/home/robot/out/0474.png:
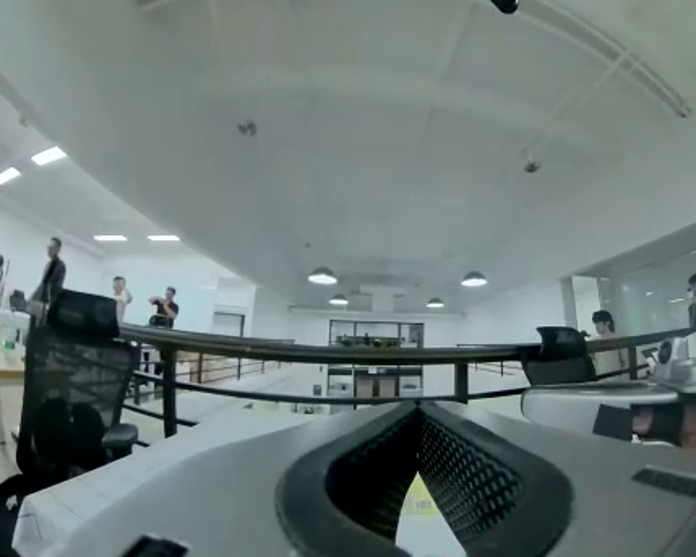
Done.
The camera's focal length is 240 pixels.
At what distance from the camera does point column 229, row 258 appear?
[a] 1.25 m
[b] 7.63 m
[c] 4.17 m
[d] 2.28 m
c
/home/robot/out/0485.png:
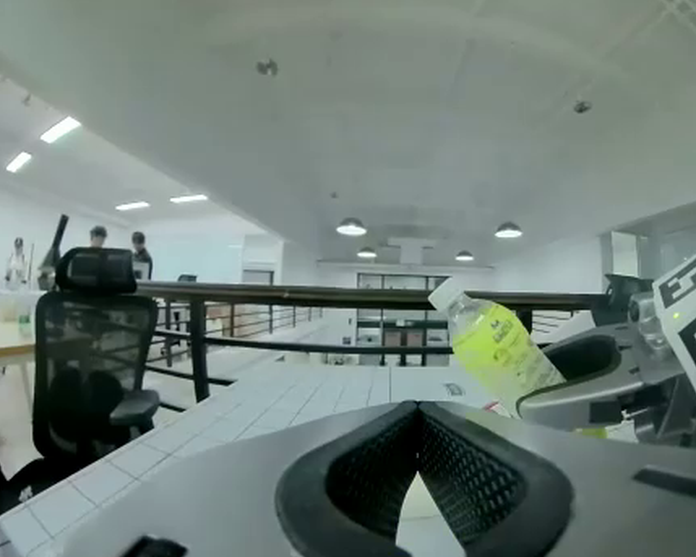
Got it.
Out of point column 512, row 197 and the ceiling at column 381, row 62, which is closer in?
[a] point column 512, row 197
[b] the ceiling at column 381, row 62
b
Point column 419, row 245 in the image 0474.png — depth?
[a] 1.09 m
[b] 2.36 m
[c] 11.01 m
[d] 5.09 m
d
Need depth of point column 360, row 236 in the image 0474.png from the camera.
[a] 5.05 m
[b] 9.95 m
a
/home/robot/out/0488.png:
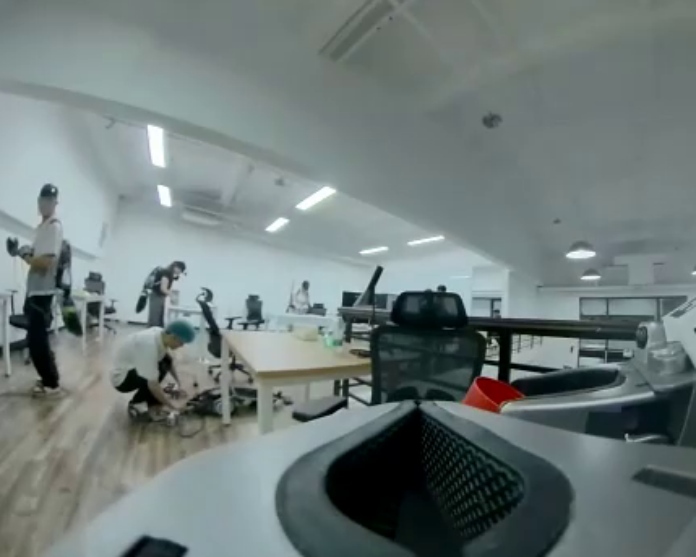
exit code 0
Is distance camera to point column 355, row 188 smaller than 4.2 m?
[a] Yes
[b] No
a
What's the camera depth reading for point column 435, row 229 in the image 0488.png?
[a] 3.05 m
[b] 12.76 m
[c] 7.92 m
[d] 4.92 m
a
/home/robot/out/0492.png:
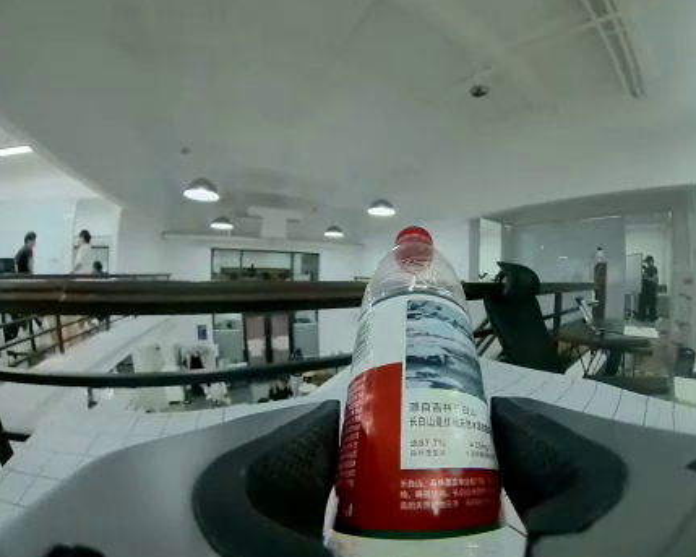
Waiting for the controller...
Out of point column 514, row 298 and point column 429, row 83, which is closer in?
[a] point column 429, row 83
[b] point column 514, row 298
b
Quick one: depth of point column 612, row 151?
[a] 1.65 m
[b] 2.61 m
a
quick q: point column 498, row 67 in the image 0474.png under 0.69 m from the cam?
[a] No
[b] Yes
a
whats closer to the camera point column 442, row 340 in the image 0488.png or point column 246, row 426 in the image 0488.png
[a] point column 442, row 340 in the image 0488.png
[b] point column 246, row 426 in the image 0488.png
a
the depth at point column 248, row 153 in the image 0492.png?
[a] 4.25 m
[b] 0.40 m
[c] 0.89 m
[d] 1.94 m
a
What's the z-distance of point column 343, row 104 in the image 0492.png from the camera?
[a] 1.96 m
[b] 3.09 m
b
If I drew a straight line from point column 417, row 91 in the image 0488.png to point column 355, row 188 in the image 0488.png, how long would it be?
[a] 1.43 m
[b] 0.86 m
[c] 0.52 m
a
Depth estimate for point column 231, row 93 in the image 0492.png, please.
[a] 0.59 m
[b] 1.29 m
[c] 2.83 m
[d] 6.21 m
c
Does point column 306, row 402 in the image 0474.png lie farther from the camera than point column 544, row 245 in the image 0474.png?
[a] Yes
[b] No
b
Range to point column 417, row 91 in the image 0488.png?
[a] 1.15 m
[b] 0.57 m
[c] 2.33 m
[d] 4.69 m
c
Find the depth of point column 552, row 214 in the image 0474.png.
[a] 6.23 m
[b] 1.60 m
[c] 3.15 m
c
